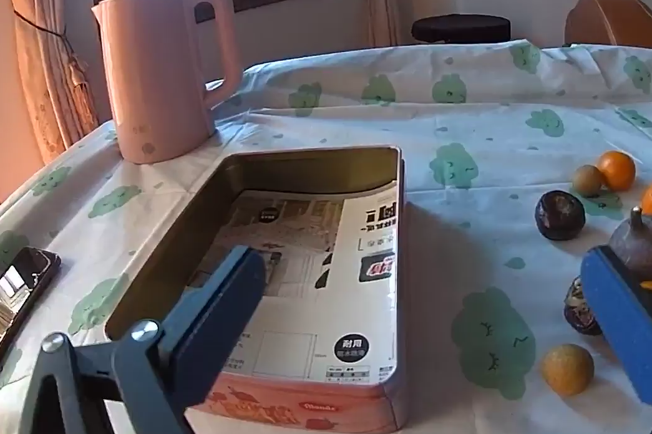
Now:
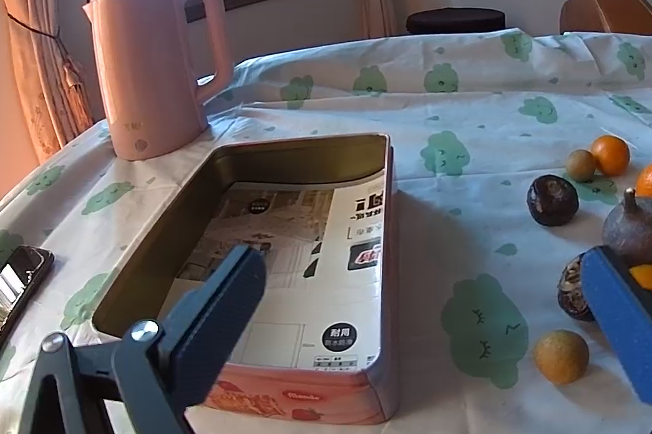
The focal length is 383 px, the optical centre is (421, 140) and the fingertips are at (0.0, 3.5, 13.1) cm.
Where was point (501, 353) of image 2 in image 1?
[509, 365]
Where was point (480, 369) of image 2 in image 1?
[489, 380]
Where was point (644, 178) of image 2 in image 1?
[650, 195]
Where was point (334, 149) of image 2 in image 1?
[345, 160]
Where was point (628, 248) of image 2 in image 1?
[633, 264]
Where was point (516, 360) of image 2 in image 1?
[524, 372]
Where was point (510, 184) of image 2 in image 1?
[518, 197]
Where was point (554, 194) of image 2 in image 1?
[561, 209]
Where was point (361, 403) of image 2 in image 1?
[375, 414]
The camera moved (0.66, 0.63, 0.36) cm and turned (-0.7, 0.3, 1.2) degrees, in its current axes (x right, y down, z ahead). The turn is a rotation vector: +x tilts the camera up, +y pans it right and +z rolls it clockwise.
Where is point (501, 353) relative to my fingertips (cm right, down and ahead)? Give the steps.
Same point in image 1: (509, 365)
Lens distortion: too large to triangulate
Depth by eye ≈ 16.3 cm
Right of the camera ≈ 3.9 cm
Down from the camera ≈ 10.4 cm
From the fingertips = (right, down, depth) - fingertips = (3.9, 10.4, 16.3) - (0.0, 3.5, 13.1) = (3.9, 6.9, 3.2) cm
Would the fingertips close on that exact spot? no
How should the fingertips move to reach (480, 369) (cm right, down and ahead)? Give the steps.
Same point in image 1: (489, 380)
Lens distortion: too large to triangulate
Depth by eye ≈ 15.6 cm
Right of the camera ≈ 2.8 cm
Down from the camera ≈ 10.8 cm
From the fingertips = (right, down, depth) - fingertips = (2.8, 10.8, 15.6) - (0.0, 3.5, 13.1) = (2.8, 7.3, 2.5) cm
Would the fingertips close on that exact spot? no
